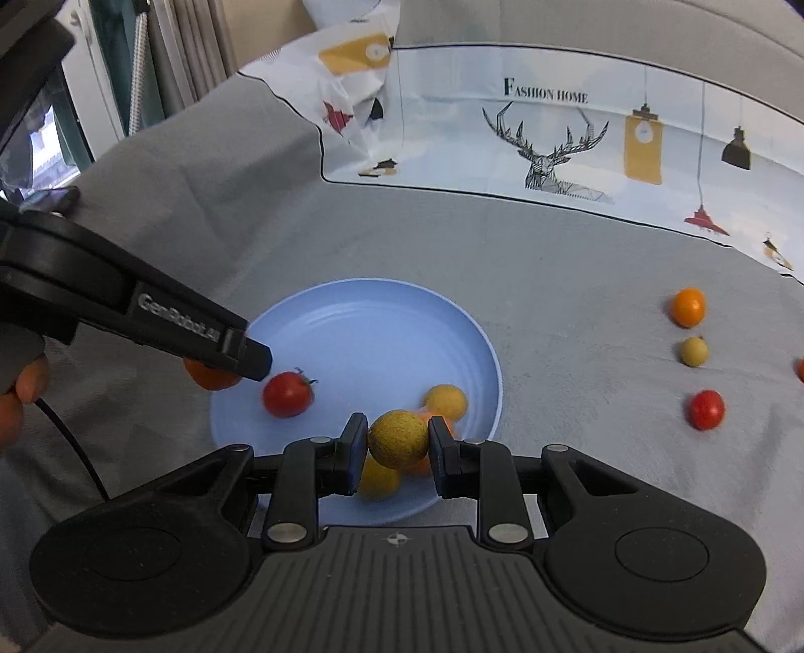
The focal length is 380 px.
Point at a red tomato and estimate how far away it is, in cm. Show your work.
Position in the image: (287, 395)
Endpoints: (279, 373), (299, 413)
Size in pixels = √((299 − 279)² + (413 − 373)²) = 45 px
Physical size ≈ 3.0 cm
Distance = focal length × physical size / size in pixels = 380 × 3.0 / 45 = 25.3 cm
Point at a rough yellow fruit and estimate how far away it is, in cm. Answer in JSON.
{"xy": [397, 438], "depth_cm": 11.9}
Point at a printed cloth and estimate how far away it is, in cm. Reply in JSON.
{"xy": [553, 126], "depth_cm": 45.6}
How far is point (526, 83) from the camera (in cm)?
43.3
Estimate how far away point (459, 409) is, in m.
0.225
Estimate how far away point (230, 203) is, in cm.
33.8
